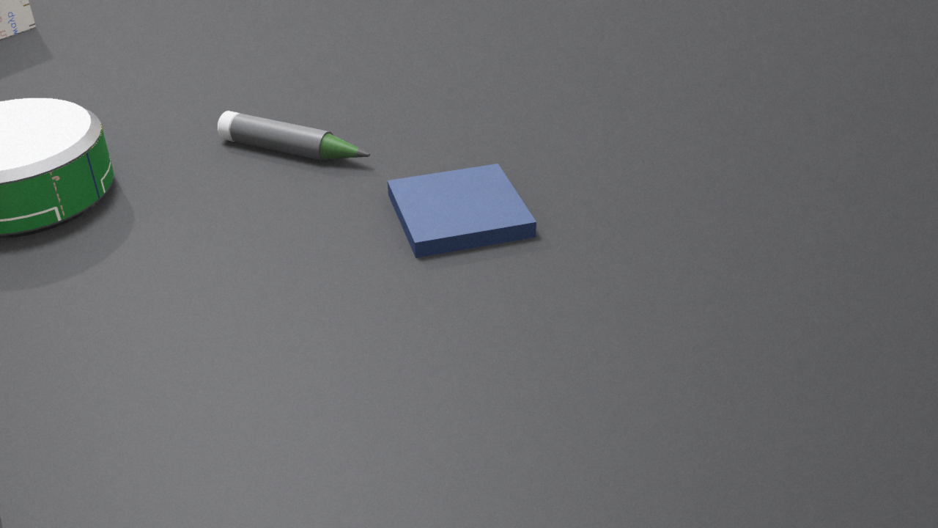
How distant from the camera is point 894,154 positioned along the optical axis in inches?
19.34

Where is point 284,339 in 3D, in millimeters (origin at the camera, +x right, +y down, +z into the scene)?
(-74, 30, 372)

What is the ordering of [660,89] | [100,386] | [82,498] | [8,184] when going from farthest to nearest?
1. [660,89]
2. [8,184]
3. [100,386]
4. [82,498]

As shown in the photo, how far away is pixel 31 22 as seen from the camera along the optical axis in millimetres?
647

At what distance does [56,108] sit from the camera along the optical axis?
0.47m

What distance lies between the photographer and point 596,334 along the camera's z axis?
0.37 m

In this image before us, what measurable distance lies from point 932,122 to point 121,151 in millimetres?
448

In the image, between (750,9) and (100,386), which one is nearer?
(100,386)

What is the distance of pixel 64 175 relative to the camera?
0.43 metres

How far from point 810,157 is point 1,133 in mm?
405

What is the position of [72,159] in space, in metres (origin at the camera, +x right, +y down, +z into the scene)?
(-0.183, -0.048, 0.430)

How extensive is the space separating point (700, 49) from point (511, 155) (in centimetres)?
19.2

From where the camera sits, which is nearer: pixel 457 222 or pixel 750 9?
pixel 457 222

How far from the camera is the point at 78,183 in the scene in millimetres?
437

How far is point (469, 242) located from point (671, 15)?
12.76 inches

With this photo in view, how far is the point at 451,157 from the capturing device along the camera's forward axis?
0.49m

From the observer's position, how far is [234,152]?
0.50 m
